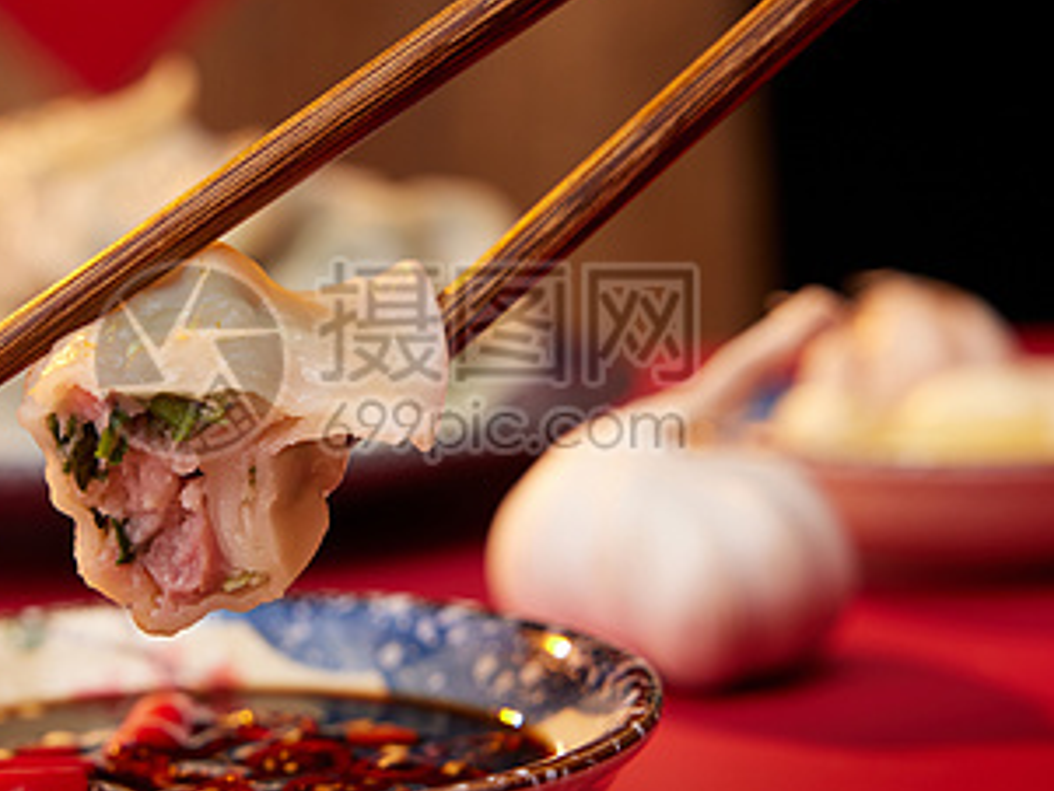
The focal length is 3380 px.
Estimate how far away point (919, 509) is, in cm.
49.3
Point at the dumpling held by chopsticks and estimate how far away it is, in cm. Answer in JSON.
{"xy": [225, 425], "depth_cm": 34.2}
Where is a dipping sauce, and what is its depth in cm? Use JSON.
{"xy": [173, 761], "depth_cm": 36.2}
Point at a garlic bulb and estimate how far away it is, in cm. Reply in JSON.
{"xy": [674, 551], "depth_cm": 44.1}
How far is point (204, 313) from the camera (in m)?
0.34
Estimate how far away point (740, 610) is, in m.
0.43
